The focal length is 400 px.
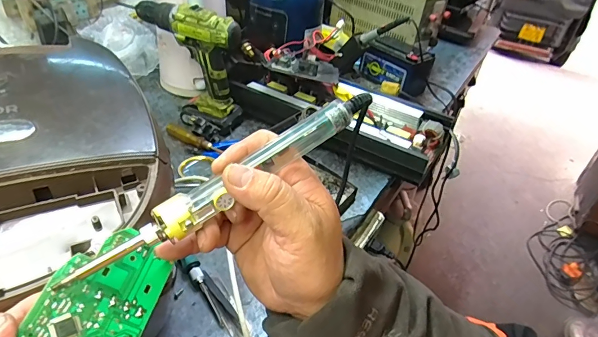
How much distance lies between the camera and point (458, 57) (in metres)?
1.27

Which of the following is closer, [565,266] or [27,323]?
[27,323]

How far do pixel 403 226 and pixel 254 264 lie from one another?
1.23 meters

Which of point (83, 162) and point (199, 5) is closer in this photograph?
point (83, 162)

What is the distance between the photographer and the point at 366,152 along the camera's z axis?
2.333 ft

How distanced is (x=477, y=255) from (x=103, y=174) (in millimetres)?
1714

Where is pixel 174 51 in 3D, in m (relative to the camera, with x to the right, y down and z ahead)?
(-0.255, -0.241, 0.816)

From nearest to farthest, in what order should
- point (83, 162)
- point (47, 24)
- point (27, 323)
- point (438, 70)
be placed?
point (27, 323) → point (83, 162) → point (47, 24) → point (438, 70)

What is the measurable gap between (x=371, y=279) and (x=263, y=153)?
115 mm

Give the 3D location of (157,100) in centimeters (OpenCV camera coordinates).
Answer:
(-30.2, -14.7, 85.1)

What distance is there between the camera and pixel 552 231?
1908 mm

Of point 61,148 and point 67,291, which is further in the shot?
point 61,148

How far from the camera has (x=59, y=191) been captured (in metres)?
0.29

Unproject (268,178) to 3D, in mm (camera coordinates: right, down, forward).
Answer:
(-19, 6, 245)

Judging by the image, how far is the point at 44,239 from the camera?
280 millimetres

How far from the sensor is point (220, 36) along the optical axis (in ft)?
2.14

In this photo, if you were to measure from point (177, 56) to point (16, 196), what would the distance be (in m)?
0.60

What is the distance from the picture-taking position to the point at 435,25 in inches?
42.69

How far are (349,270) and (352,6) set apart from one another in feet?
3.46

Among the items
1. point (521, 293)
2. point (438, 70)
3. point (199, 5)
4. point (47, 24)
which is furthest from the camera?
point (521, 293)

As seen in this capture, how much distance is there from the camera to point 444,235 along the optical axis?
5.645ft

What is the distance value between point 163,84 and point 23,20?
0.30 metres

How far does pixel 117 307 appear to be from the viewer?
0.820 feet
